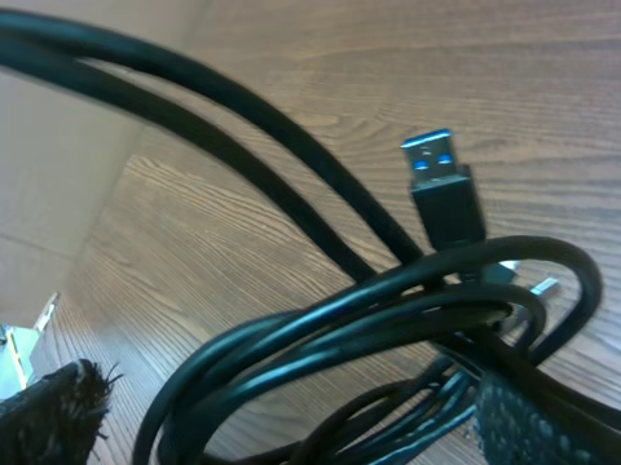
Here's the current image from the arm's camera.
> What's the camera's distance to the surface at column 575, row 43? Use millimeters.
338 mm
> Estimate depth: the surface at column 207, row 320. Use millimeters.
492 mm
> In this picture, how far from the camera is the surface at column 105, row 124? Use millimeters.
758 mm
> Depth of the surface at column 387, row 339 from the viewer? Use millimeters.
93 mm
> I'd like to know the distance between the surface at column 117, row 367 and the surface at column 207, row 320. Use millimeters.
191 mm
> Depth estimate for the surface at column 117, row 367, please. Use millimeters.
577 mm
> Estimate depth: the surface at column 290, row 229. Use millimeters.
461 mm
